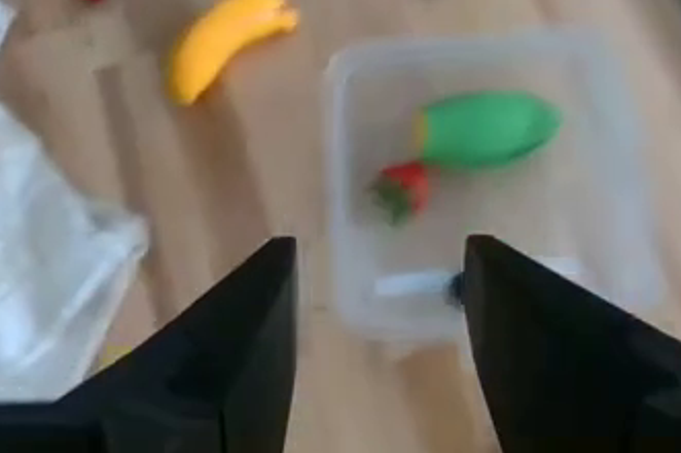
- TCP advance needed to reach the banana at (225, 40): 34.1 centimeters
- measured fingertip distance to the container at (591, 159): 36.2 centimeters
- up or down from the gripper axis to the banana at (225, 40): down
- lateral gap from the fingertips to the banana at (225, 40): 7.7 centimeters to the left
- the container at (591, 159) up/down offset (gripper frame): 10.3 centimeters down
